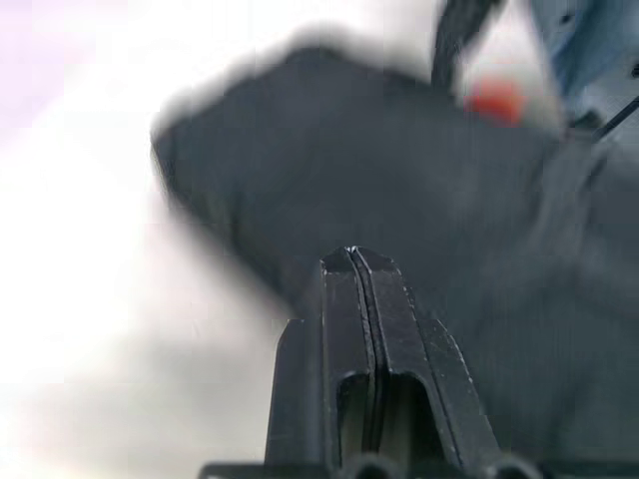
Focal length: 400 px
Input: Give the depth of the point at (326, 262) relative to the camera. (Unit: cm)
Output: ~7.9 cm
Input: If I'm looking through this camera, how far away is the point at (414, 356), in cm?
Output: ~6.1 cm
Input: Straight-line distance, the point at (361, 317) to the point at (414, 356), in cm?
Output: ~1.1 cm
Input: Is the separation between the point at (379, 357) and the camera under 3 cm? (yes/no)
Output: no
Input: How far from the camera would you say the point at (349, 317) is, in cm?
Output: ~6.6 cm
